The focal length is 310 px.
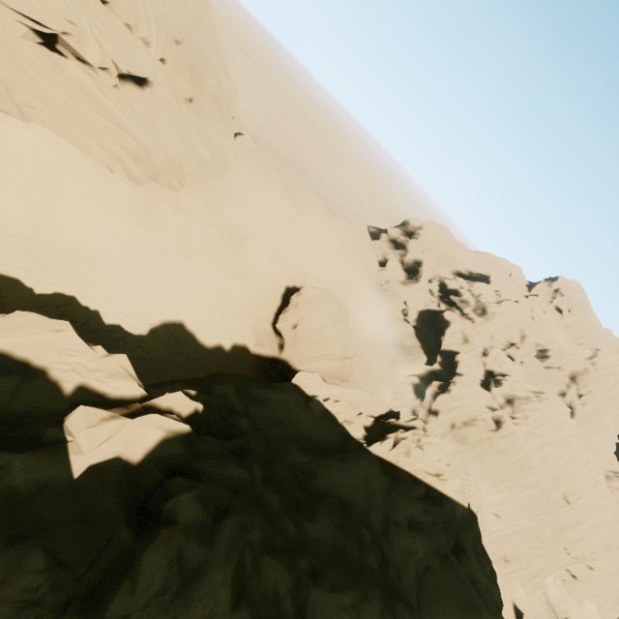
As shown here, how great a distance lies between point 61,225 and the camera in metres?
19.4

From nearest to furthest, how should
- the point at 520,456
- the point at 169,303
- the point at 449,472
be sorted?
1. the point at 449,472
2. the point at 169,303
3. the point at 520,456

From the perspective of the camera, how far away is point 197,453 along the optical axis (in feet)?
23.1

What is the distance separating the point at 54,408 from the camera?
6.11m

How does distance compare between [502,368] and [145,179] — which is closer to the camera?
[145,179]

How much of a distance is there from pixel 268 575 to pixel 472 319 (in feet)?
193

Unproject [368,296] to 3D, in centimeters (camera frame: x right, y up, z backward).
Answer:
(1008, 221, -5244)

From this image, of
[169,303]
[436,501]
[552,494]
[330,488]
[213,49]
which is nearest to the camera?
[330,488]

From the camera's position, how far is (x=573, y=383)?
5253 cm

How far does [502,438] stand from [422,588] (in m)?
28.4

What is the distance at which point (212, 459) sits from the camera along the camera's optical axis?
730 cm

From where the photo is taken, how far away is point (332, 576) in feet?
25.1

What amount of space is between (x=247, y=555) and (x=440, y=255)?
78.5 meters

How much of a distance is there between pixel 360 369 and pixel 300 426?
79.2 feet

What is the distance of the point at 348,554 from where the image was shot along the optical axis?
9.14m

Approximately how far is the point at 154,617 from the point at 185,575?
1.99 ft

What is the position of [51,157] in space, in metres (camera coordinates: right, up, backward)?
(-15.58, 9.21, -18.70)

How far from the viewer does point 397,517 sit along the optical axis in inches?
509

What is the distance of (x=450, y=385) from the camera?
1587 inches

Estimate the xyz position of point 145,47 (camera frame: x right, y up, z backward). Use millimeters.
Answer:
(-11579, 18478, -21859)

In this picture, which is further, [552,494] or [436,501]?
[552,494]

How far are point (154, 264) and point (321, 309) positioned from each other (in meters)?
14.5

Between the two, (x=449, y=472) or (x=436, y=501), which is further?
(x=449, y=472)
